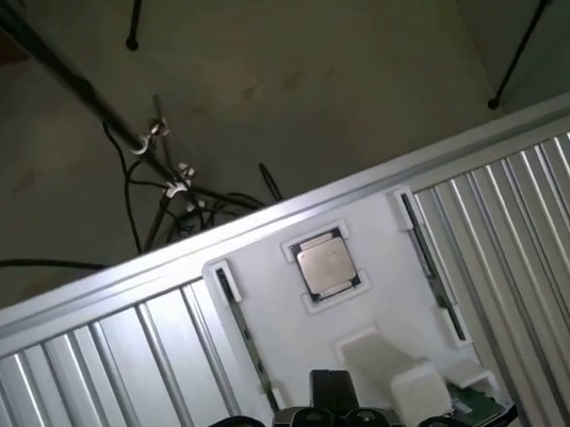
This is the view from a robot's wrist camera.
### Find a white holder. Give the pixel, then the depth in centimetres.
(376, 284), 36.2 cm

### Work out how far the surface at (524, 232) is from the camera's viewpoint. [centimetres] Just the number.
39.1

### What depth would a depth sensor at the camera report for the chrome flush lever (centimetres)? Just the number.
no chrome flush lever in view

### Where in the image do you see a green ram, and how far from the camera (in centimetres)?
(478, 405), 30.3 cm

